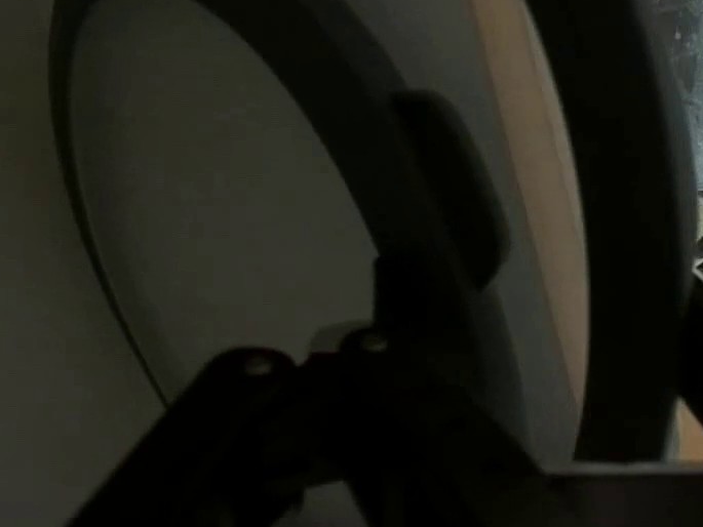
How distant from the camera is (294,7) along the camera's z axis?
0.183 meters

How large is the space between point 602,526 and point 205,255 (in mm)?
211

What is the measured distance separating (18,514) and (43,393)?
2.08 inches

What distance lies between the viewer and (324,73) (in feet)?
0.586

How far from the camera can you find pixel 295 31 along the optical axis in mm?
183

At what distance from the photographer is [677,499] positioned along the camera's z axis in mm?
92

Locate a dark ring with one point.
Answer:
[312, 36]

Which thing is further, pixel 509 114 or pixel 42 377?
pixel 42 377

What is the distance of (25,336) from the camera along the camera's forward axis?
355mm

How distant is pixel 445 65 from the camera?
177 mm

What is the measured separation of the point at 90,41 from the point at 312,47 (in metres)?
0.125

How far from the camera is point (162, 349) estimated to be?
1.112 ft

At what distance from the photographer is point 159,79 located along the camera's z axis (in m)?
0.252

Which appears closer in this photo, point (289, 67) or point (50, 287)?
point (289, 67)

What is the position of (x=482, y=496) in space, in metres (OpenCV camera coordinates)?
(0.015, 0.026, 0.084)

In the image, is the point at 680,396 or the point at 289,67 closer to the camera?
the point at 680,396

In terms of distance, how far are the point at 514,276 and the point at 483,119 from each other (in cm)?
3.9

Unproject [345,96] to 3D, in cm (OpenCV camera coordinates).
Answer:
(-0.1, -3.9, 17.6)
